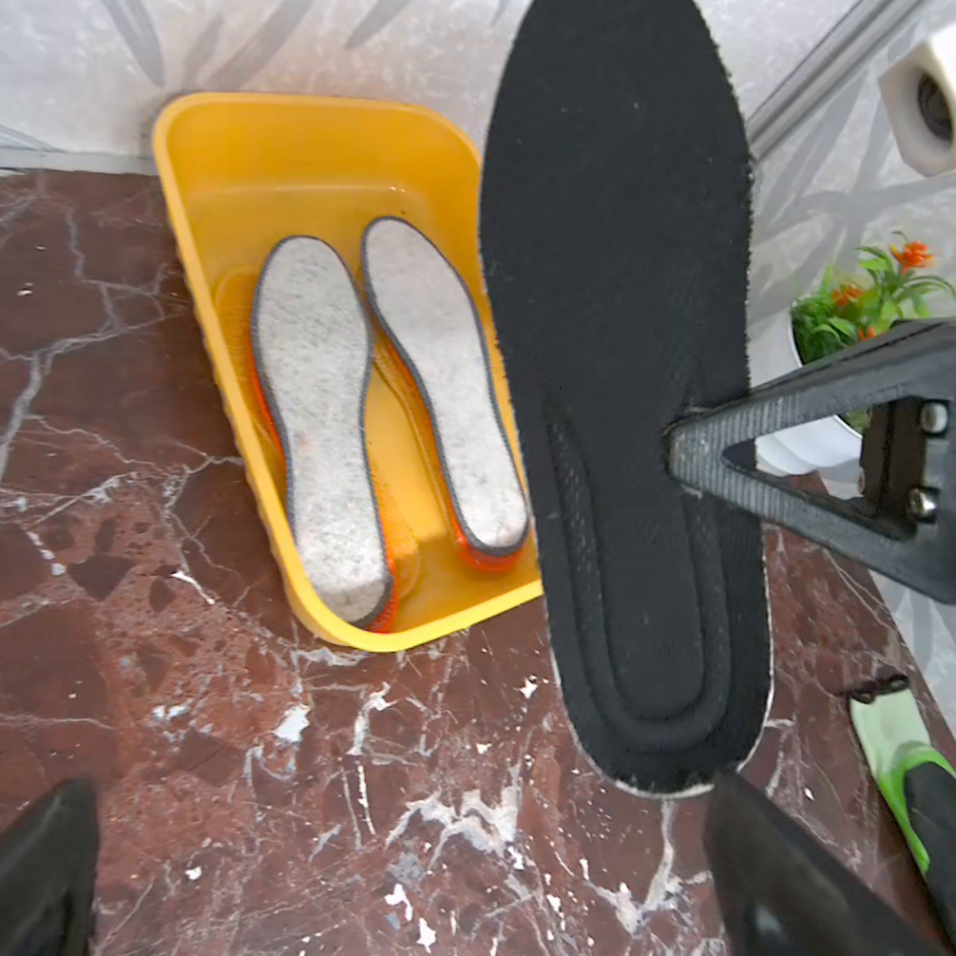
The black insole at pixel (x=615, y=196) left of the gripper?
nope
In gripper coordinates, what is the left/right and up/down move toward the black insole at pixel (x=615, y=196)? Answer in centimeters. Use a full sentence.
The alignment correction needed for the black insole at pixel (x=615, y=196) in the gripper frame is 6.3cm right and 6.4cm up.
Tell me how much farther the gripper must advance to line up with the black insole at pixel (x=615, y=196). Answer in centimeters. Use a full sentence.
The forward offset of the black insole at pixel (x=615, y=196) from the gripper's fingertips along the gripper's axis is 14.0cm.
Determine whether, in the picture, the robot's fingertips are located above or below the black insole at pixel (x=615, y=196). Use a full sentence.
In the picture, the robot's fingertips are below the black insole at pixel (x=615, y=196).
